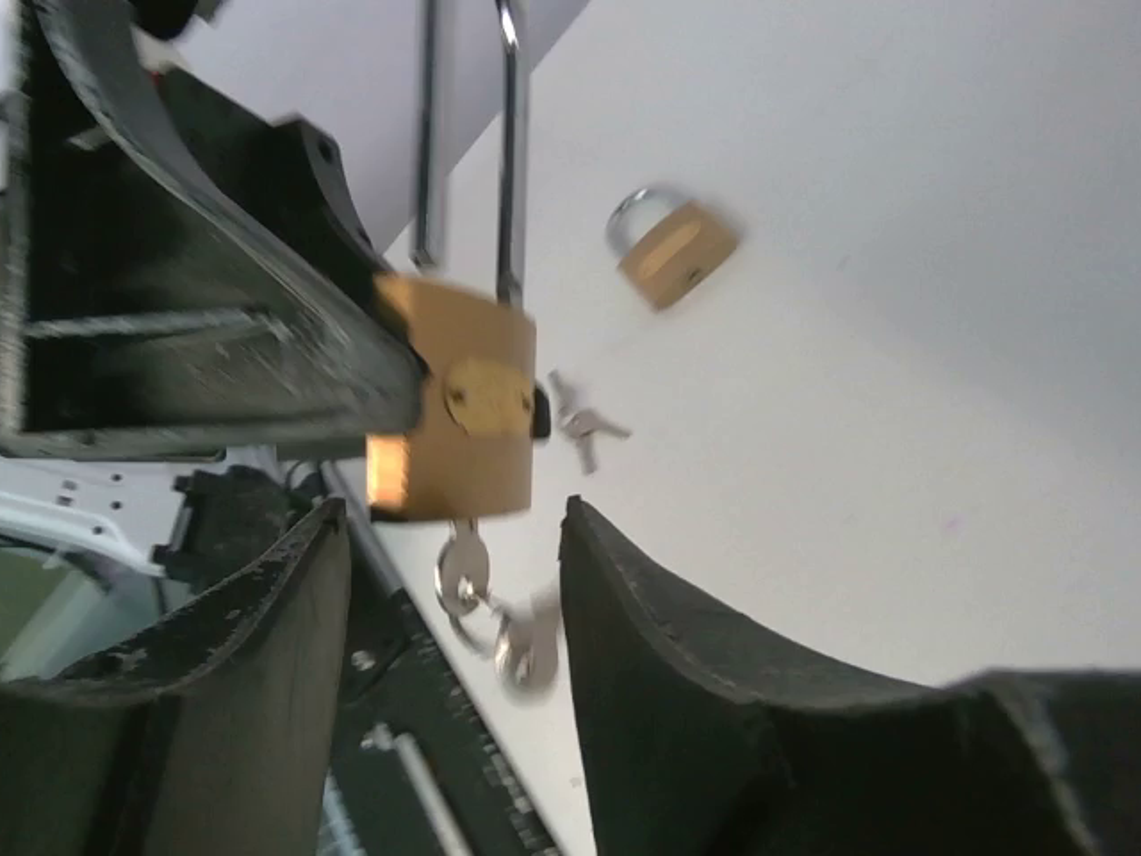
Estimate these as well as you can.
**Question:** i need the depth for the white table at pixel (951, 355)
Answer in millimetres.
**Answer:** 387 millimetres

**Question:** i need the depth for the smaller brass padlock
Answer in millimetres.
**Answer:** 501 millimetres

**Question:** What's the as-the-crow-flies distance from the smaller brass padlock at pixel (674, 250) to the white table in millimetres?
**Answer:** 177 millimetres

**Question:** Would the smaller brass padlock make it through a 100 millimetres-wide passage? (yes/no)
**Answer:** yes

